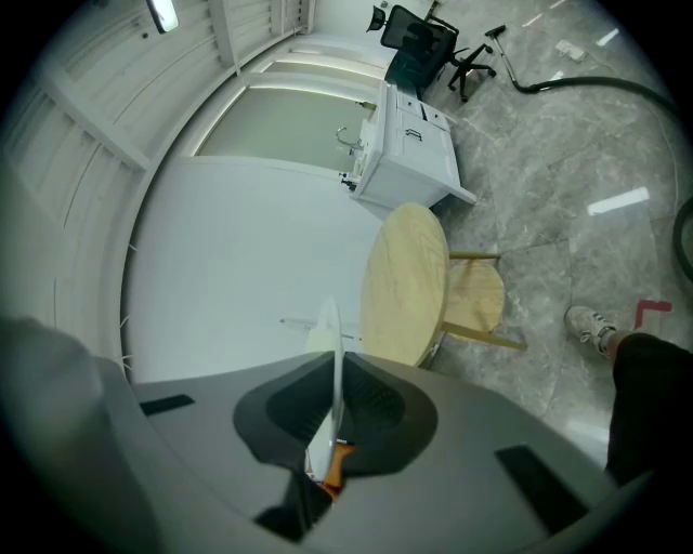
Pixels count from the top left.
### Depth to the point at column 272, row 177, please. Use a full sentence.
The point at column 272, row 177 lies at roughly 112.2 cm from the camera.

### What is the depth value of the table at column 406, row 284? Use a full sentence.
Looking through the camera, the table at column 406, row 284 is about 42.4 cm away.

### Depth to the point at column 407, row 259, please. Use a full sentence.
From where the picture was taken, the point at column 407, row 259 is about 43.9 cm away.

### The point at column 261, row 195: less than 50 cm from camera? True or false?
False

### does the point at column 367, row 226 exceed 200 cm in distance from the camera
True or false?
False

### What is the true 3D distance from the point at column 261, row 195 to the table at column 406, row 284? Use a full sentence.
distance from the point at column 261, row 195 to the table at column 406, row 284 is roughly 122.3 cm

